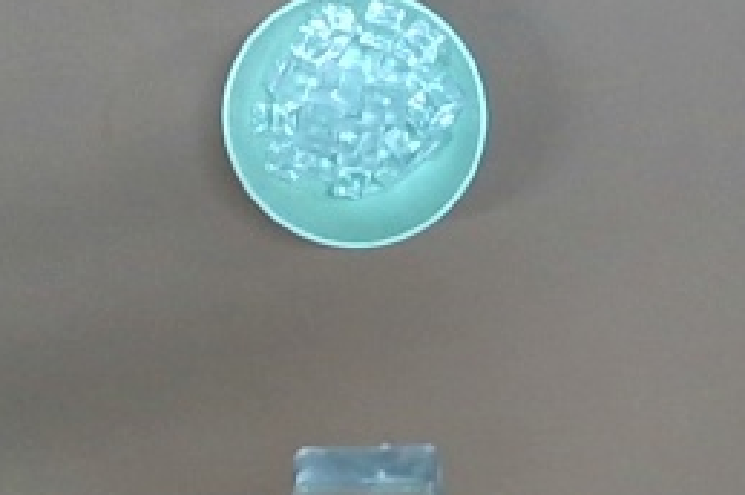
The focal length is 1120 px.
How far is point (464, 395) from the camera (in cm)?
64.8
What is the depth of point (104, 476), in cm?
65.7
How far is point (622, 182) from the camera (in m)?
0.623
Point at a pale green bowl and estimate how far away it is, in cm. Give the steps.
Pixel: (378, 220)
Edges: (222, 116), (484, 116)
Size in pixels = 484 - 222 = 262 px
True size ~ 13.5 cm
Distance = focal length * true size / size in pixels = 1120 * 13.5 / 262 = 57.7 cm
